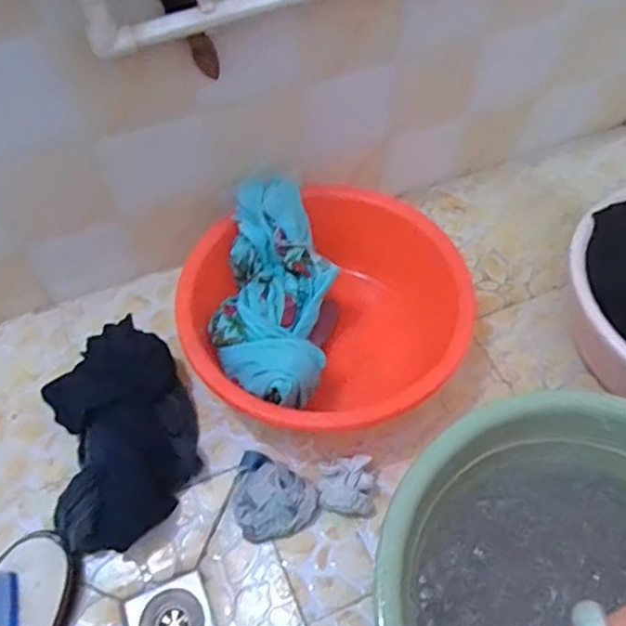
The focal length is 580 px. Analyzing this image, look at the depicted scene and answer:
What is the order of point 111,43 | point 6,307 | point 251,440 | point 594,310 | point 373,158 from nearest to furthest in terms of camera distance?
point 111,43
point 594,310
point 251,440
point 6,307
point 373,158

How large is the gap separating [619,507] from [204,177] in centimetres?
69.7

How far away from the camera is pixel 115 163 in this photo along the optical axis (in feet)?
2.589

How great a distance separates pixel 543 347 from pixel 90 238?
2.282 ft

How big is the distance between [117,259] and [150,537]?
0.415 meters

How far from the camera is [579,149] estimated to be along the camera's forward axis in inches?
42.92

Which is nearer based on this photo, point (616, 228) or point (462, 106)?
point (616, 228)

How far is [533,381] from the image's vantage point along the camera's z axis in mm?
847

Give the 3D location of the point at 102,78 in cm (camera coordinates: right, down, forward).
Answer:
(-24.2, -27.0, 67.4)

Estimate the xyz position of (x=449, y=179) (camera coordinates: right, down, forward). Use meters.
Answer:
(0.251, -0.246, 1.079)

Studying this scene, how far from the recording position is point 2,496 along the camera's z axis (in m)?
0.739

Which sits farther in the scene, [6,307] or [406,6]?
[6,307]

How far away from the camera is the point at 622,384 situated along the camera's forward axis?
799 millimetres

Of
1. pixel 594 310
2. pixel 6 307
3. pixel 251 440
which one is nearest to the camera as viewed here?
pixel 594 310

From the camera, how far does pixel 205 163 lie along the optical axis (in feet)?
2.841

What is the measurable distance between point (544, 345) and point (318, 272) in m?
0.362

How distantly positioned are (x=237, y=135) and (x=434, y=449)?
0.524 meters

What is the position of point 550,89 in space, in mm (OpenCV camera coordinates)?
(399, -375, 985)

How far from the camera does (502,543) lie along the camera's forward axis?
26.02 inches

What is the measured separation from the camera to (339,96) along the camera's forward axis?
87.1cm

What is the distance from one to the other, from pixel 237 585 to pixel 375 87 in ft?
2.351

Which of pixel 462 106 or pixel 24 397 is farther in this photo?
pixel 462 106

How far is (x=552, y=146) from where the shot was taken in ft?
3.549
